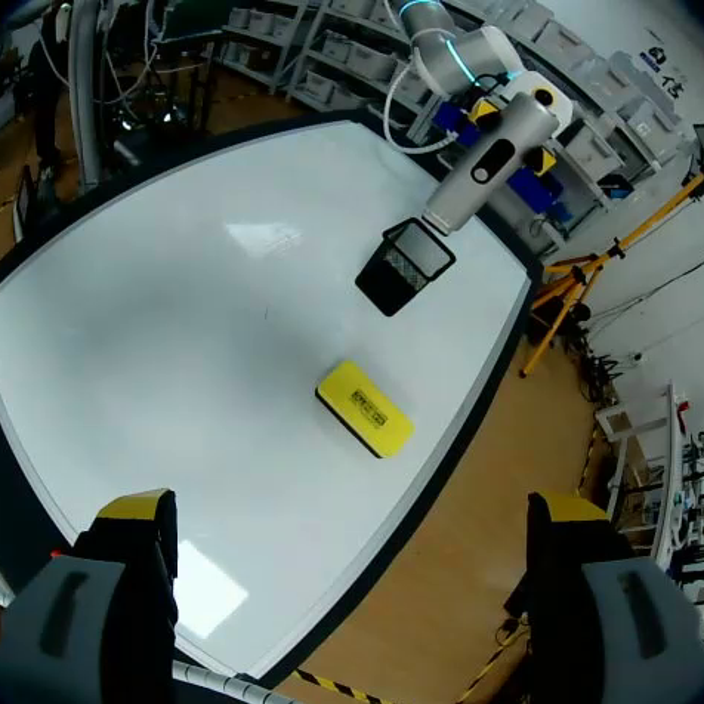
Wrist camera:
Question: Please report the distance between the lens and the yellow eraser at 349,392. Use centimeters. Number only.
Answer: 32.4

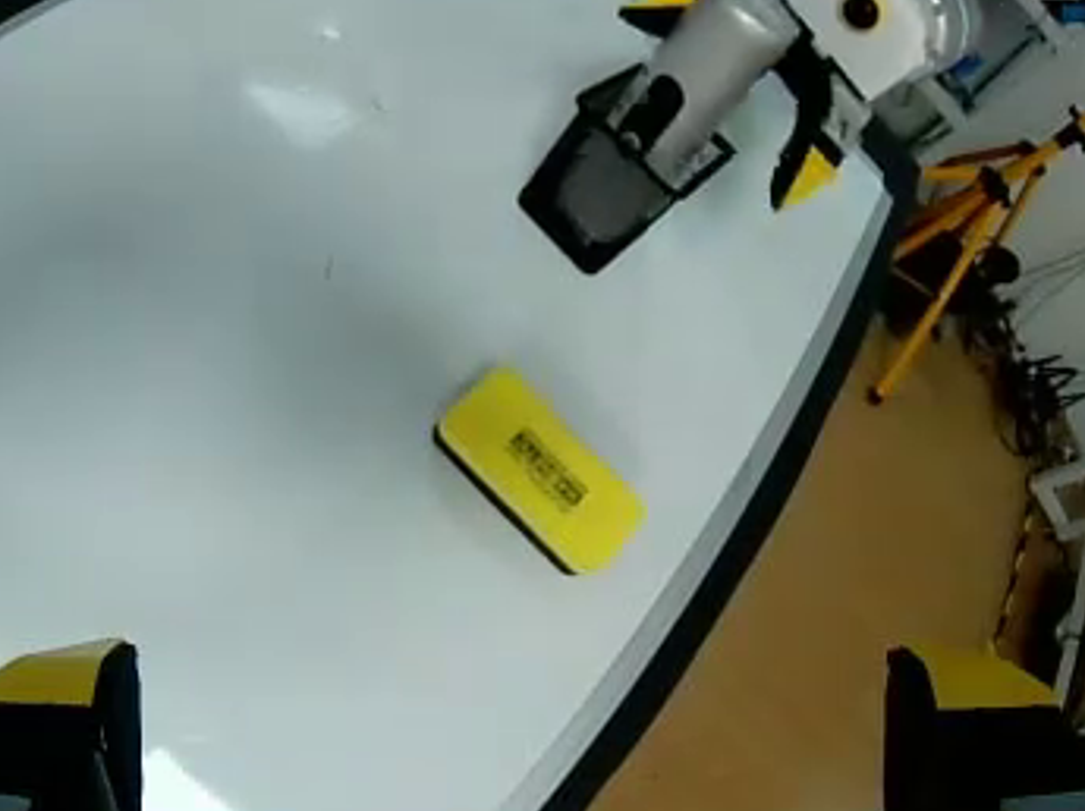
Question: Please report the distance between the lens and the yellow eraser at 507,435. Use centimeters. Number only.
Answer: 32.4

